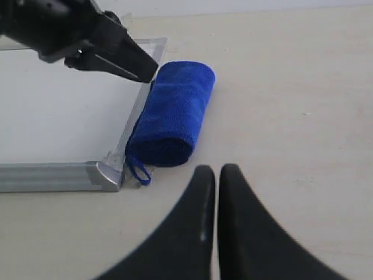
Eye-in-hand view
L/R of the square whiteboard near x=49, y=108 w.r.t. gripper ... Left
approach-axis distance from fingertips to the square whiteboard near x=49, y=108 ... 332 mm
